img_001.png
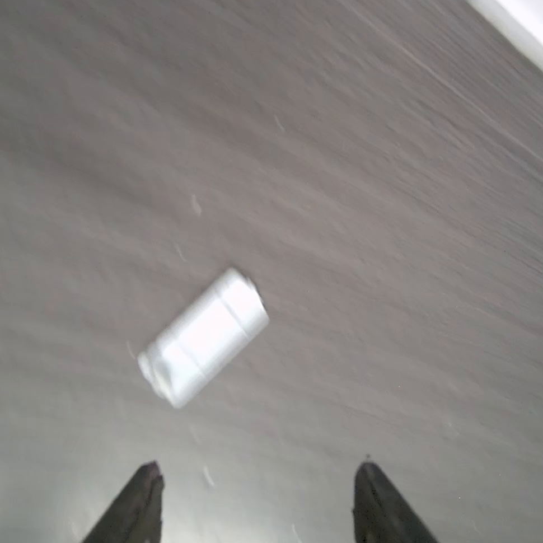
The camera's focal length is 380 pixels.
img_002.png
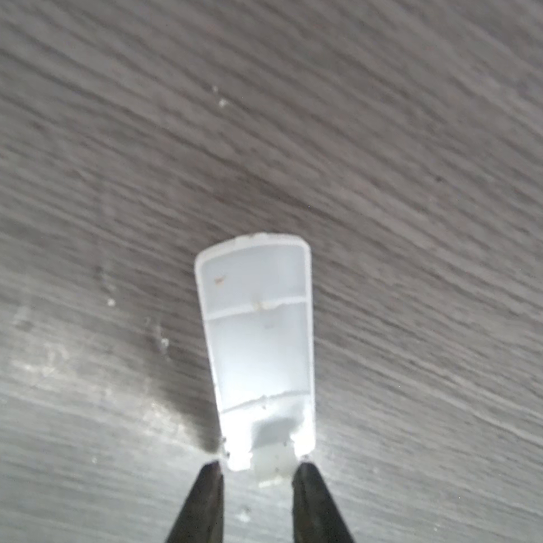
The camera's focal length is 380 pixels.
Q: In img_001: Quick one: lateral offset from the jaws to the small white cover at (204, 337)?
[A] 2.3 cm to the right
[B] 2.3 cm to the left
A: [B]
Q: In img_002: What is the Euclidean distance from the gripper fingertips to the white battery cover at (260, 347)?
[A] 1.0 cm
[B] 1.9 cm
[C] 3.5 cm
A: [C]
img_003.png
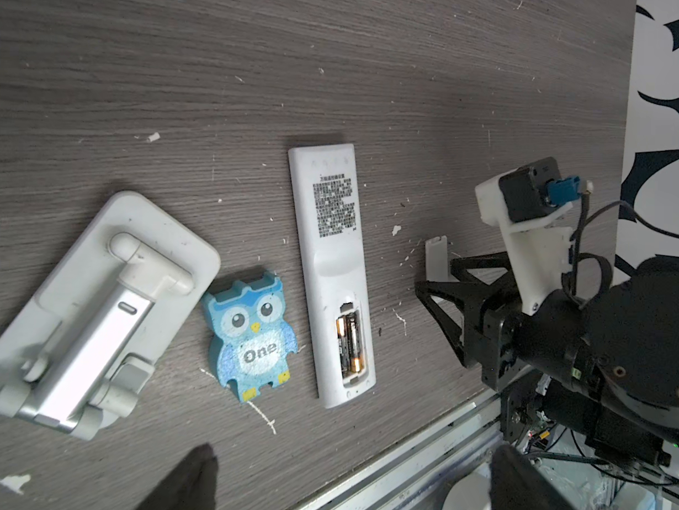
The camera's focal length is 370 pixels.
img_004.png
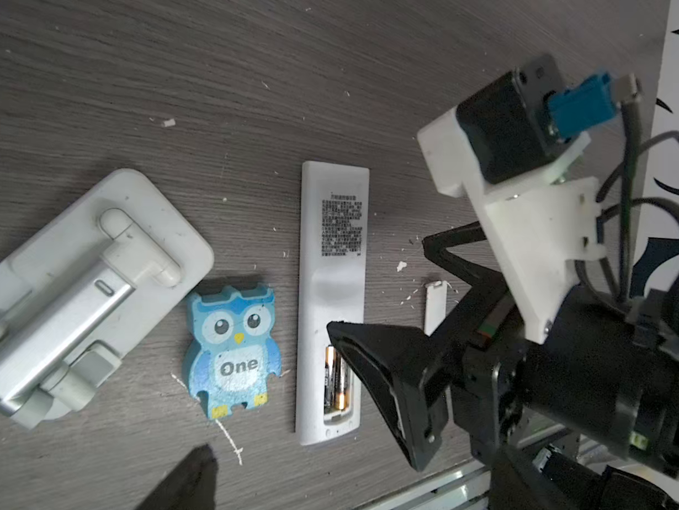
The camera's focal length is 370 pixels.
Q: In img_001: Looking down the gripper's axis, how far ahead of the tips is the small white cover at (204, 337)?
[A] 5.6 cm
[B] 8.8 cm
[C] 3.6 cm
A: [B]
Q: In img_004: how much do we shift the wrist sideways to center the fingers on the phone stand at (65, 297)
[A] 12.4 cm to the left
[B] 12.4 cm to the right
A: [A]
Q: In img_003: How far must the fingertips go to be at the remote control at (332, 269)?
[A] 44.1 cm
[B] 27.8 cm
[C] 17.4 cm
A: [C]
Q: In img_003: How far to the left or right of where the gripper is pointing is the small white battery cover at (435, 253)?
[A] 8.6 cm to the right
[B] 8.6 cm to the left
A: [A]
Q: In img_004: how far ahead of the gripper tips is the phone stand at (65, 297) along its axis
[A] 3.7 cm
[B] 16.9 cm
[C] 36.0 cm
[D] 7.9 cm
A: [D]
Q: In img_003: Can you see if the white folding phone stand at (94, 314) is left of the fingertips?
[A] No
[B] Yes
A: [B]
